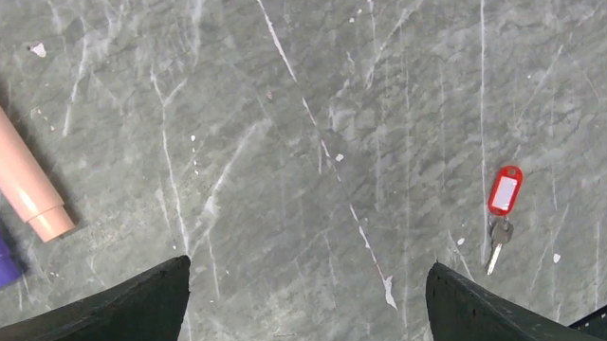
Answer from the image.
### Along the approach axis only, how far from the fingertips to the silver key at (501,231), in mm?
165 mm

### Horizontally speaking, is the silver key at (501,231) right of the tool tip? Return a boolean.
true

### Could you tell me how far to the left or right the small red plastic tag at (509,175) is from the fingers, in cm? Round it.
right 18 cm

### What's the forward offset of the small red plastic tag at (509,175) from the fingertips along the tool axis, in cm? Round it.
20 cm

